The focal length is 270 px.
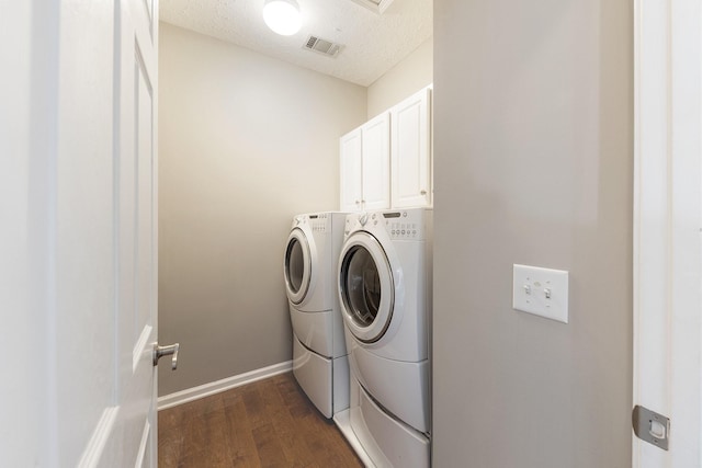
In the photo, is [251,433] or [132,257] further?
[251,433]

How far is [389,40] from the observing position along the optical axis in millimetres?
2023

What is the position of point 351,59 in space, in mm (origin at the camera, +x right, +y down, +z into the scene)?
(5, -1464, 2273)

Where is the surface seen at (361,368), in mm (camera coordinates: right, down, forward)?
(55, 708, 1422)

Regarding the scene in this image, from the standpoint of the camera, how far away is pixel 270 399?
195cm

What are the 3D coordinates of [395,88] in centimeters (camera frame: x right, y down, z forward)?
(39, -127, 236)

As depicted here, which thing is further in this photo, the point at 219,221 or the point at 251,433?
the point at 219,221

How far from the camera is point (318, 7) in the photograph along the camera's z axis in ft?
5.58

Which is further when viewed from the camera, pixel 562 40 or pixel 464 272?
pixel 464 272

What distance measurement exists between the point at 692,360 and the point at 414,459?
1071mm

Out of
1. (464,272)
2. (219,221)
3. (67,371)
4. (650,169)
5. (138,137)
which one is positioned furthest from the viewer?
(219,221)

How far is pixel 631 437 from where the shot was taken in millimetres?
543

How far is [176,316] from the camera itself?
75.1 inches

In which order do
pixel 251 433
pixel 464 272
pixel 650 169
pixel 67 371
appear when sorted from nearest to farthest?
1. pixel 67 371
2. pixel 650 169
3. pixel 464 272
4. pixel 251 433

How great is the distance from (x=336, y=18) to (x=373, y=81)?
88cm

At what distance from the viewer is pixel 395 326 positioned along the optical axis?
3.90ft

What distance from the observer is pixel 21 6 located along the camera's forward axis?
0.22 metres

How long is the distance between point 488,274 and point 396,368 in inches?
25.7

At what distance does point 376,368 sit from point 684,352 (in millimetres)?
1050

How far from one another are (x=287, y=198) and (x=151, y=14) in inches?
64.0

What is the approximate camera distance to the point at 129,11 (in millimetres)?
500

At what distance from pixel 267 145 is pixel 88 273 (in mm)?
2088

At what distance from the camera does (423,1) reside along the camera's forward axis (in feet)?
5.49
